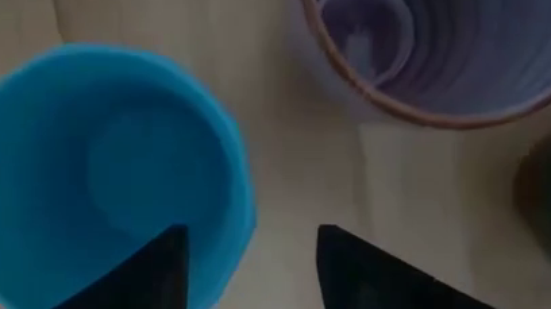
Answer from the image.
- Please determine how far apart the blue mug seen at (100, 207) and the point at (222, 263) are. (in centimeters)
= 9.8
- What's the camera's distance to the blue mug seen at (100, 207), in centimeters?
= 19.9
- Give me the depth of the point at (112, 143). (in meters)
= 0.199
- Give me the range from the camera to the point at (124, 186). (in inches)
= 7.9
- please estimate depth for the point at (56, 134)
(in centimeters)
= 15.7
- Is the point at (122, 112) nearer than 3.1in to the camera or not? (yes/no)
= No.
